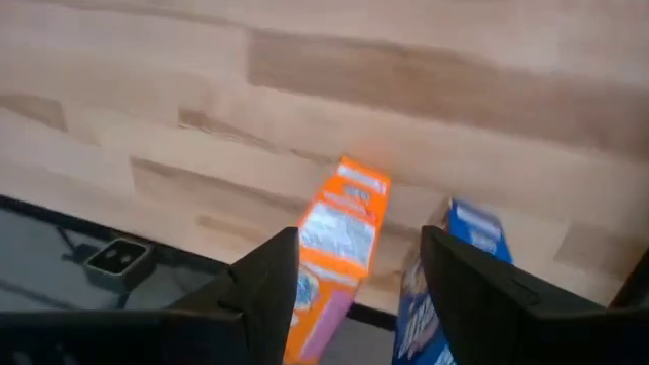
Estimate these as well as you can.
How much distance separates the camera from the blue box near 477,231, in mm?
221 mm

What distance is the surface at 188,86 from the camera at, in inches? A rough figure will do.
11 in

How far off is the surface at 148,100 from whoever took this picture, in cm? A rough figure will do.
29 cm

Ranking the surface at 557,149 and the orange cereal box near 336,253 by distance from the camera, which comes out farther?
The surface at 557,149

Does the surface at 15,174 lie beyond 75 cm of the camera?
Nope

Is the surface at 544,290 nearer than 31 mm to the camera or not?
Nope

